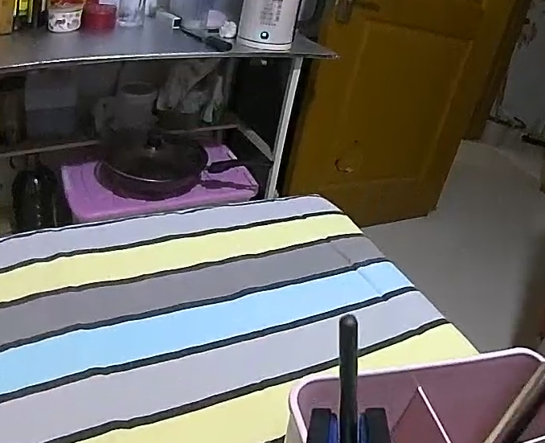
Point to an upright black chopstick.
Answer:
(350, 368)

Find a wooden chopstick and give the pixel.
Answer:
(508, 424)

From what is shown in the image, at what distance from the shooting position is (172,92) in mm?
1429

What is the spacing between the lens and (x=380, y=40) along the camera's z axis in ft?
4.809

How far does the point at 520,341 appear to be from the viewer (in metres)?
1.525

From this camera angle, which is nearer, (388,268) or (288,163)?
(388,268)

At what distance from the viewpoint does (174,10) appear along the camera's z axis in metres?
1.364

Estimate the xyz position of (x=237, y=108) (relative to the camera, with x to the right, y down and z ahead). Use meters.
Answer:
(-0.124, -0.384, 1.646)

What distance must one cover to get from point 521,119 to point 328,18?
2742mm

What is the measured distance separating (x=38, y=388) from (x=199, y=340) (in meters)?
0.139

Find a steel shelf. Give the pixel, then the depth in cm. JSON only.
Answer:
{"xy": [100, 55], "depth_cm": 101.5}

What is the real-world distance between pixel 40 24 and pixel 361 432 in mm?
1459

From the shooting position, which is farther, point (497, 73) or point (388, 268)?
point (497, 73)

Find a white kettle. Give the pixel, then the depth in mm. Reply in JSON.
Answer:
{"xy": [274, 14], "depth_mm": 1158}

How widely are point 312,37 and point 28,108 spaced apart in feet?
2.746

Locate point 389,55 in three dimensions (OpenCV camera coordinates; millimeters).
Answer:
(361, -549, 1521)

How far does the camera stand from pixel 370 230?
1.955 m

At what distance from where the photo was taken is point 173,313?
1.376 ft

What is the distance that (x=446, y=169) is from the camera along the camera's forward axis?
2048mm

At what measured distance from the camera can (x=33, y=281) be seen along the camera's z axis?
0.422m

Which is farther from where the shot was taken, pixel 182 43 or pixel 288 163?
pixel 288 163

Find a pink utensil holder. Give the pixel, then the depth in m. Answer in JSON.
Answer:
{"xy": [485, 368], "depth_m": 0.235}

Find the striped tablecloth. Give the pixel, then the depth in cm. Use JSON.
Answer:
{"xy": [37, 334], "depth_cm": 37.2}
